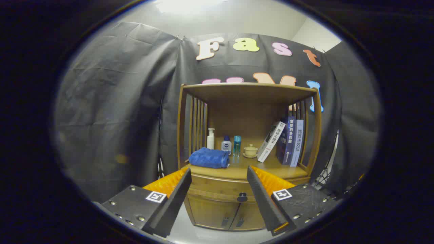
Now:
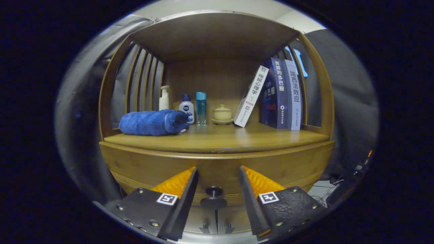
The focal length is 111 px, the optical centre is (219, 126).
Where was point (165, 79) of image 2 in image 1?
[209, 117]
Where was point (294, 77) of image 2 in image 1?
[300, 134]
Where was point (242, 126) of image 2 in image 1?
[262, 162]
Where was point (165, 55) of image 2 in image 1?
[208, 98]
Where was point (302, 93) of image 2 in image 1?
[302, 144]
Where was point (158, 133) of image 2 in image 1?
[217, 167]
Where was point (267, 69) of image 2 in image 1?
[284, 125]
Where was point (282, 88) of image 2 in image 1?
[290, 141]
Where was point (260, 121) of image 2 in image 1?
[275, 155]
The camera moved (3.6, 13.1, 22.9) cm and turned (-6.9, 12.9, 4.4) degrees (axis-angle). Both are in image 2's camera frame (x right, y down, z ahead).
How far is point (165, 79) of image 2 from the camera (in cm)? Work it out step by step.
Same point in image 1: (209, 117)
Lens distortion: too large to triangulate
Depth by eye ≈ 47.6 cm
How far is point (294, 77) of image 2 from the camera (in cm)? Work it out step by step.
Same point in image 1: (300, 134)
Lens distortion: too large to triangulate
Depth by eye ≈ 24.7 cm
